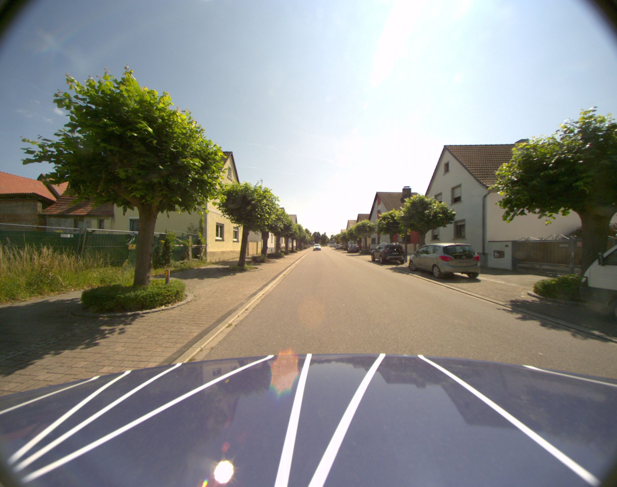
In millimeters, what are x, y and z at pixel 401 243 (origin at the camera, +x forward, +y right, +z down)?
(28127, 11913, -274)

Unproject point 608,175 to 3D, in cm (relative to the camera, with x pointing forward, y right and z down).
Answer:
(529, 729, -171)

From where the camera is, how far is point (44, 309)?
205 inches

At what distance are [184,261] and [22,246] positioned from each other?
629 centimetres

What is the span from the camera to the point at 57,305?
545 cm

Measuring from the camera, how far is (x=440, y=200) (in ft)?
62.2

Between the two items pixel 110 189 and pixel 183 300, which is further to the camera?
pixel 183 300

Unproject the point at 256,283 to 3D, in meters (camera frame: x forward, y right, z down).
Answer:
(9.19, -2.24, 1.60)

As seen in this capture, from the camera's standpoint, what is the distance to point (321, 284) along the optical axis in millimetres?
8915

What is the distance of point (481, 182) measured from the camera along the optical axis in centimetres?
1370

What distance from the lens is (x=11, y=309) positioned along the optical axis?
16.8 ft

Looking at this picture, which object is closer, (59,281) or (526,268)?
(59,281)

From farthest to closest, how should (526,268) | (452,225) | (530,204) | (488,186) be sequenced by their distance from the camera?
1. (452,225)
2. (488,186)
3. (526,268)
4. (530,204)

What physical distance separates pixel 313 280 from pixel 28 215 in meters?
20.8

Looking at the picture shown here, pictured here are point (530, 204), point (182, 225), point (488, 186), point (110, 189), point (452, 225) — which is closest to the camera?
point (110, 189)

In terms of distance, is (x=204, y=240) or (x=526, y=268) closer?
(x=526, y=268)

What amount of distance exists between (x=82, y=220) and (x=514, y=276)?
26.7 m

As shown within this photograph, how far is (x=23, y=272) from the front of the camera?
5.90 metres

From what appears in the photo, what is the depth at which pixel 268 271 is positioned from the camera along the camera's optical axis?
41.8 feet

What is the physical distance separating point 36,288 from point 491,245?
19821mm

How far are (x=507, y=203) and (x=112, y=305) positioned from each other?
10738mm

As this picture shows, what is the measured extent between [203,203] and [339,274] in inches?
317

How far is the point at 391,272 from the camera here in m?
13.1
